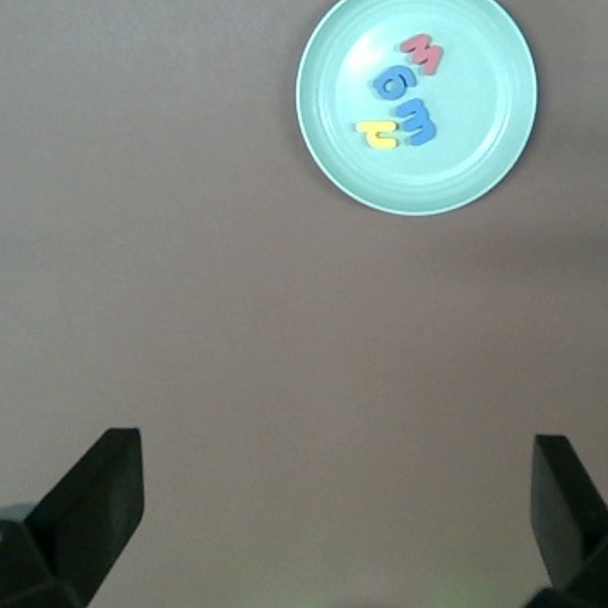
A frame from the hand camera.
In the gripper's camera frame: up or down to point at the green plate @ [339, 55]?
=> Up.
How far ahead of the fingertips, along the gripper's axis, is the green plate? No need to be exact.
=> 41 cm.
